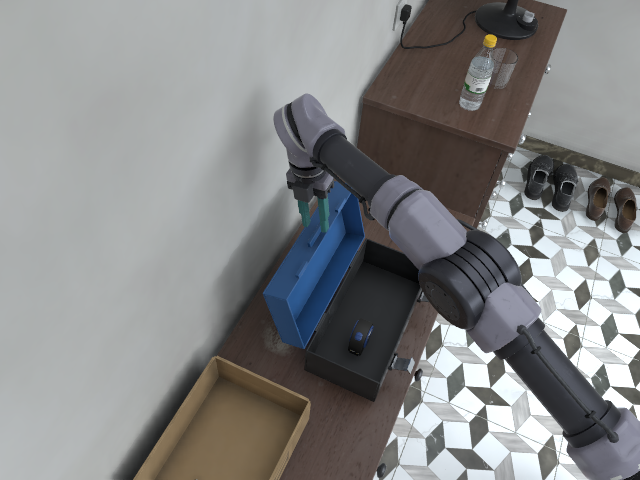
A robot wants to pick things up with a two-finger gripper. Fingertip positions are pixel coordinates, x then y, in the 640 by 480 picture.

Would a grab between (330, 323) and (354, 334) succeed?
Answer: No

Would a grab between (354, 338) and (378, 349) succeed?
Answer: No

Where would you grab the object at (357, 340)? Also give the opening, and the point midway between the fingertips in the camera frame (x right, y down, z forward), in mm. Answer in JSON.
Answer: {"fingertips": [[348, 330], [372, 341]], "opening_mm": 59, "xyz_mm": [92, 216, 1302]}

